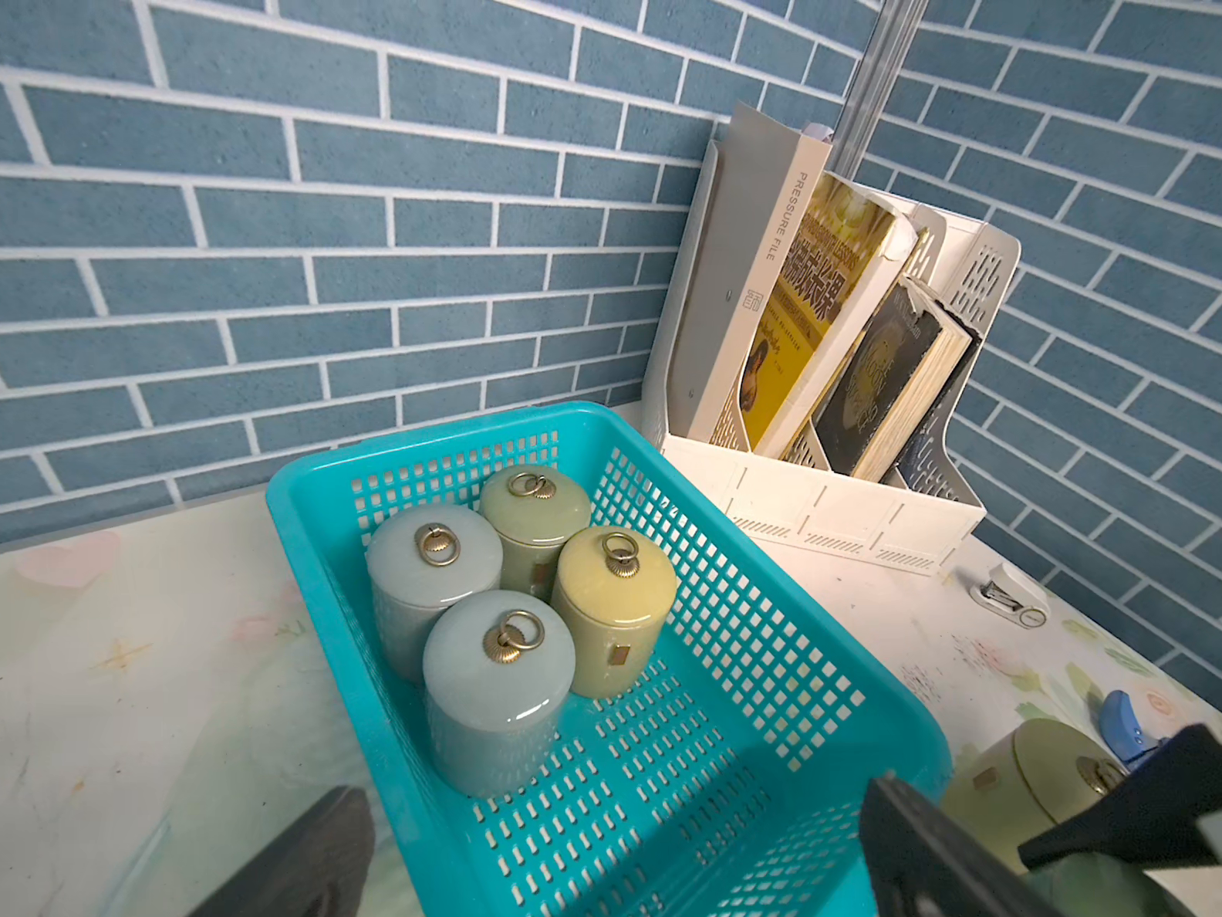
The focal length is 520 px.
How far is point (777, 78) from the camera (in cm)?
55.0
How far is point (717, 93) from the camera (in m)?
0.514
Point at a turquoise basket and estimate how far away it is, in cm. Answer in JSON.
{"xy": [686, 812], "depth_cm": 32.9}
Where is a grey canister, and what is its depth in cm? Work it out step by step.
Position in the image: (501, 647)
Opposite edges: (493, 591), (509, 792)
Apparent size = √((509 − 493)² + (792 − 591)²) = 202 px
Actual size ≈ 10.9 cm
Depth = focal length × actual size / apparent size = 520 × 10.9 / 202 = 28.1 cm
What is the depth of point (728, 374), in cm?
43.6
